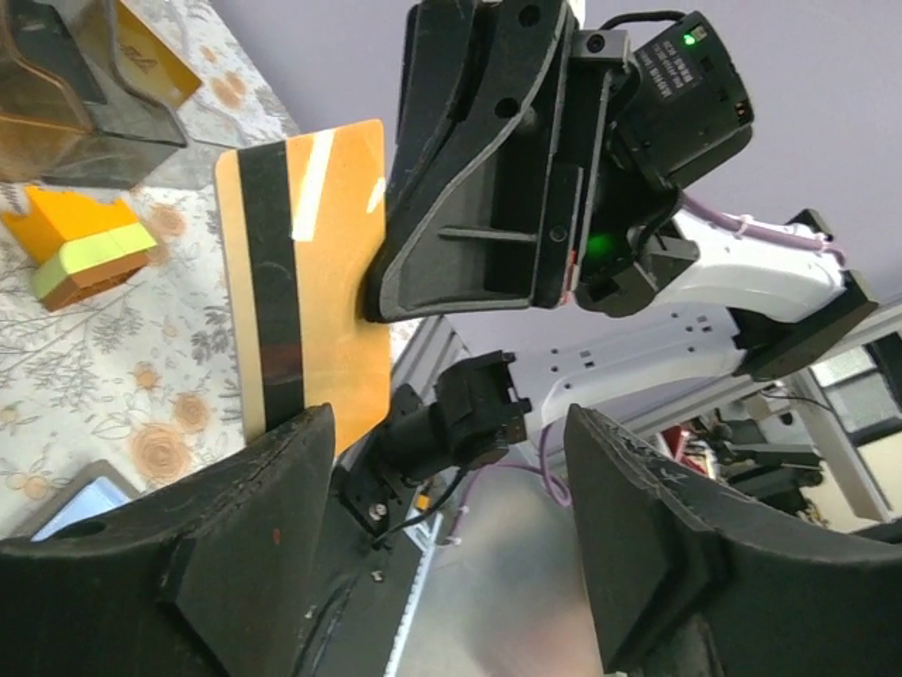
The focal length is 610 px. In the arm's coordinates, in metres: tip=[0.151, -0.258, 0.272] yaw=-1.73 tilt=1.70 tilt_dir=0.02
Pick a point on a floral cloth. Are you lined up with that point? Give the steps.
Floral cloth: pixel (14, 391)
Going straight down, the gripper lands: left of the image
Gap right in the image ≈ -0.054 m (as if seen from straight overhead; perspective puts the point's pixel right of the landing spot)
Gap up in the image ≈ 0.136 m
Image right, in the arm's axes = (cos(yaw), sin(yaw)) = (cos(-1.73), sin(-1.73)) = (-0.159, -0.987)
Image up, in the arm's axes = (-sin(yaw), cos(yaw)) = (0.987, -0.159)
Move = gap right × image right + gap up × image up = -0.054 × (-0.159, -0.987) + 0.136 × (0.987, -0.159) = (0.143, 0.032) m
Target = tip + move = (0.151, -0.258) + (0.143, 0.032) = (0.294, -0.226) m
Distance to move = √(0.143² + 0.032²) = 0.147 m
Lined up (within 0.02 m)? 0.147 ≥ 0.02, so no
